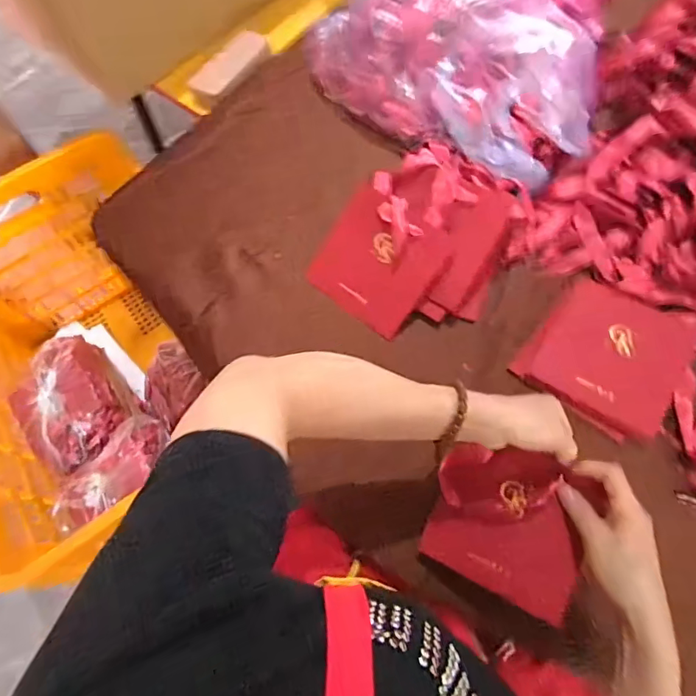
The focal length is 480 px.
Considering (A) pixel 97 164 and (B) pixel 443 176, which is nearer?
(B) pixel 443 176

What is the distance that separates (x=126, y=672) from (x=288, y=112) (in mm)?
731

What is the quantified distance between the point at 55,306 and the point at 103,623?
114.2 cm

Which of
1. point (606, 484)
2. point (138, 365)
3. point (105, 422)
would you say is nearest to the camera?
point (606, 484)

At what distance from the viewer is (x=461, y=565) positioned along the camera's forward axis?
1.536ft

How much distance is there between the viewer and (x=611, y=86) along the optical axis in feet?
2.352

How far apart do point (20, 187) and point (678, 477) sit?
1.186 metres

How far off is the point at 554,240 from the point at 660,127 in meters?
0.160

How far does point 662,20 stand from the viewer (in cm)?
70.1

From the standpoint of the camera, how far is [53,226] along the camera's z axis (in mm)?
1032

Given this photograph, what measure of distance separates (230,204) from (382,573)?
1.849 ft

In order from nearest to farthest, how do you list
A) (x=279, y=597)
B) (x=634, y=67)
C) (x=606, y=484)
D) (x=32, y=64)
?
1. (x=279, y=597)
2. (x=606, y=484)
3. (x=634, y=67)
4. (x=32, y=64)

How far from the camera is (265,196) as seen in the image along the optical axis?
2.491 feet

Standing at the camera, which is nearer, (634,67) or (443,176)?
(443,176)

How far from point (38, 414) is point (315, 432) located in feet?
2.470

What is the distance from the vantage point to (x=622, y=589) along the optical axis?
38.5 centimetres

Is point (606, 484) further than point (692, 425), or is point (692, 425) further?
point (692, 425)

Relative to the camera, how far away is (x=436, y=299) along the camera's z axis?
58.1 centimetres

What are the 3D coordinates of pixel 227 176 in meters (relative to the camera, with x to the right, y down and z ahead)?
(-0.185, -0.263, 0.734)

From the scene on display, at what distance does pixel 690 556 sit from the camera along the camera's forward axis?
487 mm

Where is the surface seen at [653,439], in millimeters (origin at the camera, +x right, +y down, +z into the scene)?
(334, 100, 522)

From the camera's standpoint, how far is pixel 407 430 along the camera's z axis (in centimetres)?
38.7

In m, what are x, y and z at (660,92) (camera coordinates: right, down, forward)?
(0.437, -0.356, 0.667)
